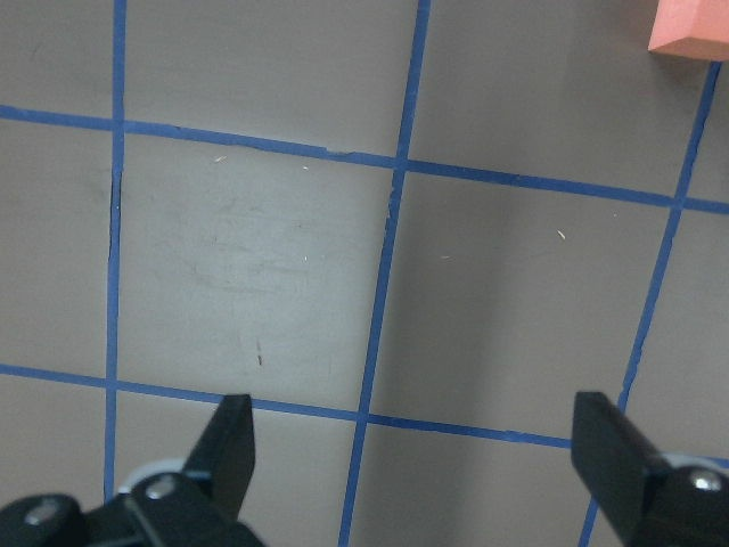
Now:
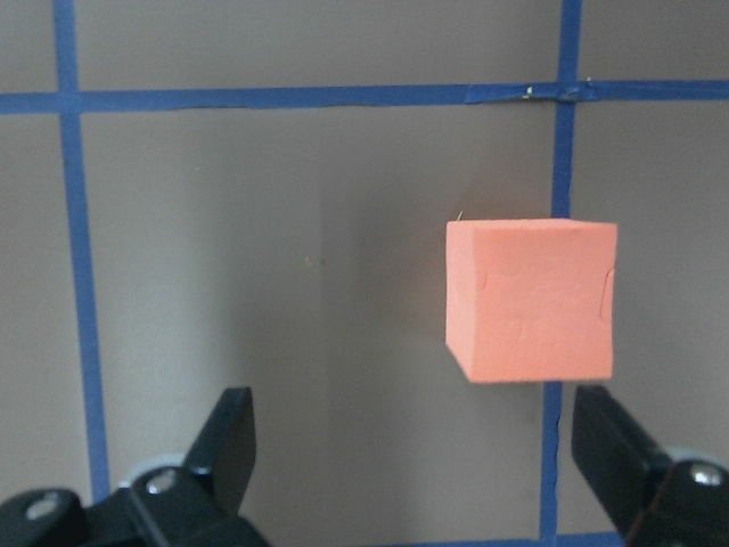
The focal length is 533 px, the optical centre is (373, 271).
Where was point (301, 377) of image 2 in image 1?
[551, 60]
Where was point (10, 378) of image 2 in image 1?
[369, 27]
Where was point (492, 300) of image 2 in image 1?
out of view
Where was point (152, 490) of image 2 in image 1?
on the gripper
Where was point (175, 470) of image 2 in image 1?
on the gripper
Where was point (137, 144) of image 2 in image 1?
out of view
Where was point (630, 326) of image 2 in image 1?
out of view
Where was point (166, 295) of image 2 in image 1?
out of view
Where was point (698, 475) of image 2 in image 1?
on the gripper
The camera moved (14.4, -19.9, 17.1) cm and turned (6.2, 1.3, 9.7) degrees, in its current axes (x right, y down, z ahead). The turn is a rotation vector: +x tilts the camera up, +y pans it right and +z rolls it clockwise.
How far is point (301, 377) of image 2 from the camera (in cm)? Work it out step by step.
Same point in image 1: (551, 60)
Lens distortion: small
Without the rotation = (551, 60) rotated by (-6.2, -1.3, -9.7) degrees = (500, 101)
Shift in y = 101 - 377 = -276 px
Pixels from centre = 101 - 271 = -170 px
Depth = (focal length * move down - pixels from centre * move ahead) / shift = (533 * (-19.9) - (-170) * 17.1) / (-276) = (-10606.7 - (-2907)) / (-276) = -7699.7 / (-276) = 27.9 cm
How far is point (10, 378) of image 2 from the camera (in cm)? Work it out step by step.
Same point in image 1: (369, 27)
Lens distortion: small
Without the rotation = (369, 27) rotated by (-6.2, -1.3, -9.7) degrees = (323, 98)
Shift in x = 323 - 10 = 313 px
Pixels from centre = 323 - 373 = -50 px
Depth = (focal length * move right - pixels from centre * move ahead) / shift = (533 * 14.4 - (-50) * 17.1) / 313 = (7675.2 - (-855)) / 313 = 8530.2 / 313 = 27.3 cm
